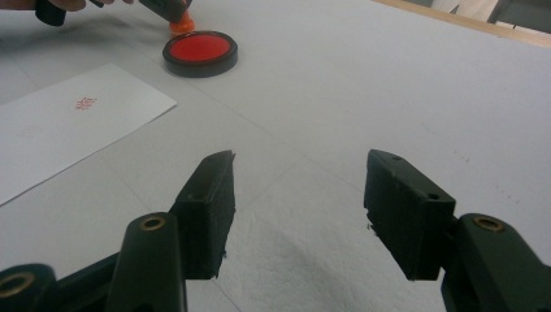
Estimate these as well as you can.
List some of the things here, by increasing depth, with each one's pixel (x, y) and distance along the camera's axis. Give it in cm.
white paper sheet: [43, 133], 19.8 cm
red ink pad: [194, 53], 25.5 cm

